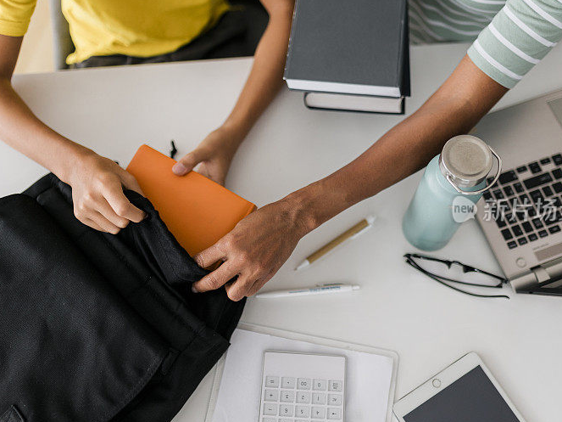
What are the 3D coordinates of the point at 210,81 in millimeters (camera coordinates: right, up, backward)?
(-135, 249, -909)

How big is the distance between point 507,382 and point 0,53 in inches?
40.4

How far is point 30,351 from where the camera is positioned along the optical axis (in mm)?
647

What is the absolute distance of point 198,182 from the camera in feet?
2.31

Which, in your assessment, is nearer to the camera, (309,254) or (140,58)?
(309,254)

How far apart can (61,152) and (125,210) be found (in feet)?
0.72

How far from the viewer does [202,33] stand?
1.06 meters

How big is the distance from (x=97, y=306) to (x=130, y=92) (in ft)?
1.47

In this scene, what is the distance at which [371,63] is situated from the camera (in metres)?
0.71

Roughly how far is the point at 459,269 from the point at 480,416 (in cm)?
22

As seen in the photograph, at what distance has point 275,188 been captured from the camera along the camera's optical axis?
83 centimetres

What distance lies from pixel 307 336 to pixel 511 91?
0.57 meters

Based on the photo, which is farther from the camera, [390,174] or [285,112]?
[285,112]

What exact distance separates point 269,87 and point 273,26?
0.14 metres

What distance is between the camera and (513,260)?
718 millimetres

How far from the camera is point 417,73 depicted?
0.88 meters

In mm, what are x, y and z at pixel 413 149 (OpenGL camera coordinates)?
(209, 96, -728)

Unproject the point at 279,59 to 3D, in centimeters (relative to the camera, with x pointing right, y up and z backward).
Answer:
(0, 29, -88)

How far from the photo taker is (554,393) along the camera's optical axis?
2.23ft

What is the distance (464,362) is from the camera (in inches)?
27.4

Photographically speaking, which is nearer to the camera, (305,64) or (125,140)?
(305,64)

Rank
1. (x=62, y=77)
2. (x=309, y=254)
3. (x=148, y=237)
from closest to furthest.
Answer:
1. (x=148, y=237)
2. (x=309, y=254)
3. (x=62, y=77)

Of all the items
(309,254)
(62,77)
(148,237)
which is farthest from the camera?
(62,77)
